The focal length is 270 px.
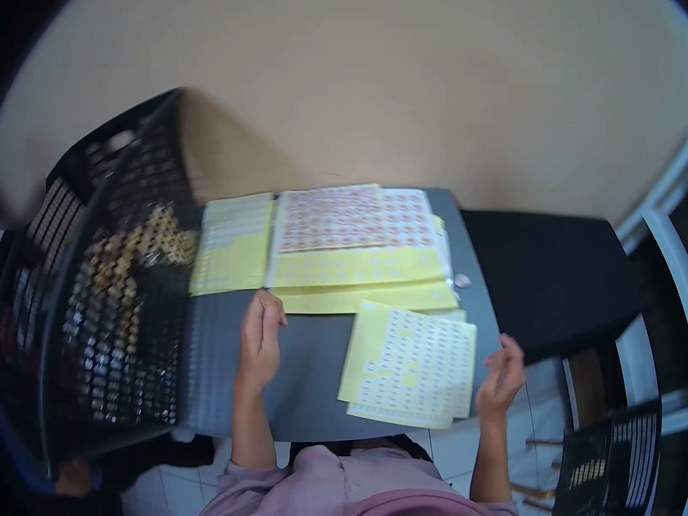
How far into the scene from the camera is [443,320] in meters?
0.42

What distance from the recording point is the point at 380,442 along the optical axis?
0.40m

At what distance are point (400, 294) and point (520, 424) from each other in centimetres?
132.3

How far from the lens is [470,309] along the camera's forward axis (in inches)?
17.06

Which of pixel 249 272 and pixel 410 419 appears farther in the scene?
pixel 249 272

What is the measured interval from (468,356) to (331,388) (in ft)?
0.76

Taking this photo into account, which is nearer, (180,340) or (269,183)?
(180,340)

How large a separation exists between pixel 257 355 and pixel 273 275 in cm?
21.3

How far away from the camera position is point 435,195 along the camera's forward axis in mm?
594

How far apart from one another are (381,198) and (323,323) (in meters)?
0.30

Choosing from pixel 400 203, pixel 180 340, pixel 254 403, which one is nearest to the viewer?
pixel 254 403

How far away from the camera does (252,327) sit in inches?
10.84

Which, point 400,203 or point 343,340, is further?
point 400,203

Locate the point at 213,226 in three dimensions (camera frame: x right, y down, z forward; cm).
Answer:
(-29.7, -7.4, 54.8)

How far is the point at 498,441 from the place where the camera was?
0.26 meters

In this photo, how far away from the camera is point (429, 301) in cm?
43.2

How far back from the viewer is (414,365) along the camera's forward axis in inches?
15.20

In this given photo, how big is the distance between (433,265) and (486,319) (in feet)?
0.47

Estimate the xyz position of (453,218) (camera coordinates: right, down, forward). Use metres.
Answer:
(0.242, -0.091, 0.551)

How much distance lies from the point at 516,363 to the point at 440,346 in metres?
0.15

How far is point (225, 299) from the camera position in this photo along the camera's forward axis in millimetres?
461

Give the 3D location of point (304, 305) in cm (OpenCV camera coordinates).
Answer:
(-6.6, 7.7, 42.6)

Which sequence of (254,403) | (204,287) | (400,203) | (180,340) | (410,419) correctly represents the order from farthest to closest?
(400,203) → (204,287) → (180,340) → (410,419) → (254,403)
